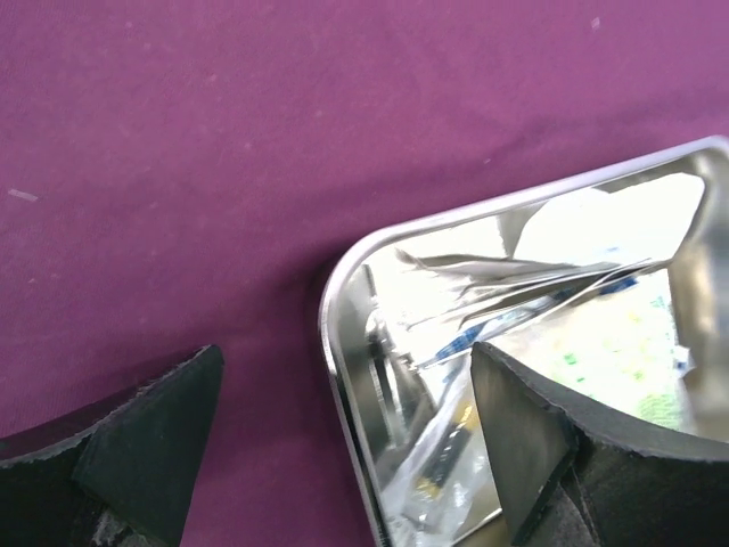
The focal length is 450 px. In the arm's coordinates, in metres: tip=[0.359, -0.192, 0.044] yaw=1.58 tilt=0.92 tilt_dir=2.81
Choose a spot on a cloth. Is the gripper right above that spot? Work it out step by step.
Cloth: pixel (201, 150)
Spot straight below the gripper: (326, 341)
Gap right in the image ≈ -0.044 m
Gap up in the image ≈ 0.068 m
Image right, in the arm's axes = (cos(yaw), sin(yaw)) = (cos(1.58), sin(1.58)) = (-0.009, 1.000)
Image up, in the arm's axes = (-sin(yaw), cos(yaw)) = (-1.000, -0.009)
Move = gap right * image right + gap up * image up = -0.044 * (-0.009, 1.000) + 0.068 * (-1.000, -0.009) = (-0.068, -0.045) m
Goal = tip + move = (0.359, -0.192) + (-0.068, -0.045) = (0.291, -0.237) m
Distance to move = sqrt((-0.068)^2 + (-0.045)^2) = 0.082 m
Lined up (within 0.02 m)? 0.082 >= 0.02, so no
